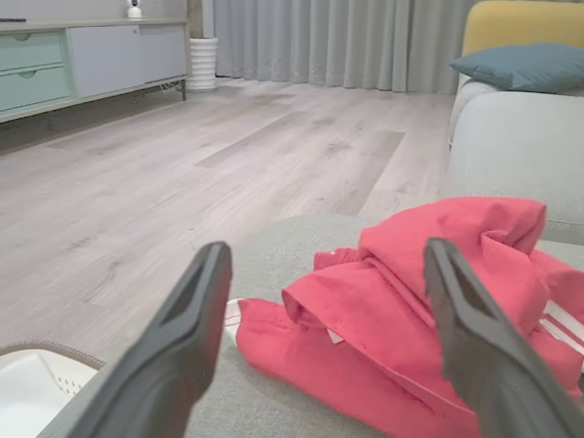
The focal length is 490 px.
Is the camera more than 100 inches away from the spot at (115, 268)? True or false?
false
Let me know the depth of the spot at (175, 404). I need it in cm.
approximately 7 centimetres
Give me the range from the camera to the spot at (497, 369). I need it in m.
approximately 0.07 metres
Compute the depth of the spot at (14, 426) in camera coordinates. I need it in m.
approximately 0.65 metres
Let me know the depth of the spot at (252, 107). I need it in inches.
approximately 119 inches
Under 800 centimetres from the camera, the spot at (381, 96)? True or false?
true
